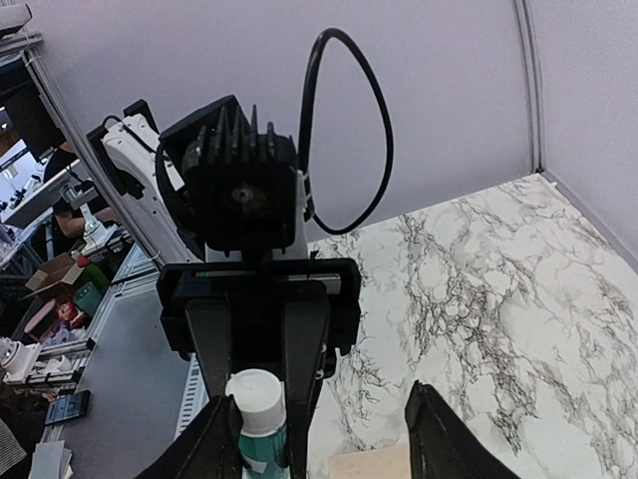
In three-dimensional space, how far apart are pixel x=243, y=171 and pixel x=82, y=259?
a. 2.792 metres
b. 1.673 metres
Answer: a
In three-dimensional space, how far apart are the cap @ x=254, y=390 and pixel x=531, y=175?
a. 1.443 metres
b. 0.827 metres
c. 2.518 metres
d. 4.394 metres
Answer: b
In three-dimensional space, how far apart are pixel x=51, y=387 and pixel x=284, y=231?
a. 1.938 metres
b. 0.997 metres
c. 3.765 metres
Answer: b
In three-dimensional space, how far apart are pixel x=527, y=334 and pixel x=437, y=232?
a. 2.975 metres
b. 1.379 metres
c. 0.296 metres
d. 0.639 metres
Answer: c
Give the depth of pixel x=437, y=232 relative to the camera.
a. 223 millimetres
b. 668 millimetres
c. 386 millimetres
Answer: b
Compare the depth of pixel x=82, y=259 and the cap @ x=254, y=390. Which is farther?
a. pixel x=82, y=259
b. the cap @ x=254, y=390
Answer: a
